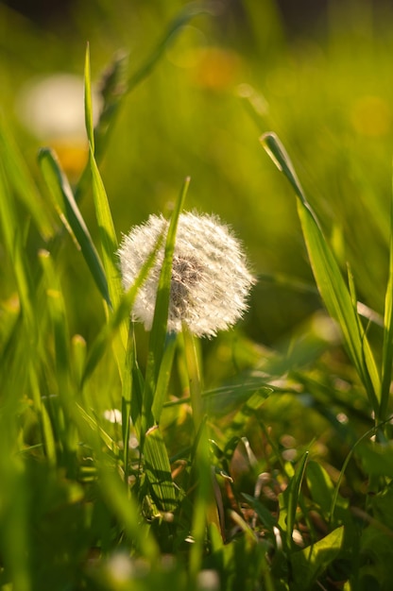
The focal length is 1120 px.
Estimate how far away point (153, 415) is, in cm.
31.0
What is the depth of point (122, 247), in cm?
31.7
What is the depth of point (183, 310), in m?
0.31
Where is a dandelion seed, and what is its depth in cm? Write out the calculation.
Location: (192, 274)
Edge pixels: (125, 236), (247, 307)
Apparent span = √((247 - 125)² + (307 - 236)²) = 141 px
Real span ≈ 4.0 cm
Distance from the camera = focal length × real span / apparent span = 1120 × 4.0 / 141 = 31.8 cm
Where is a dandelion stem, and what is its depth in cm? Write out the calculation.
Location: (193, 376)
Edge pixels: (183, 322), (196, 431)
Apparent span = √((196 - 183)² + (431 - 322)²) = 110 px
Real span ≈ 3.0 cm
Distance from the camera = focal length × real span / apparent span = 1120 × 3.0 / 110 = 30.5 cm
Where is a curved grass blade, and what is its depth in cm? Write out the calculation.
Location: (329, 278)
Edge pixels: (270, 133), (376, 413)
Apparent span = √((376 - 270)² + (413 - 133)²) = 299 px
Real span ≈ 8.8 cm
Distance from the camera = focal length × real span / apparent span = 1120 × 8.8 / 299 = 33.0 cm
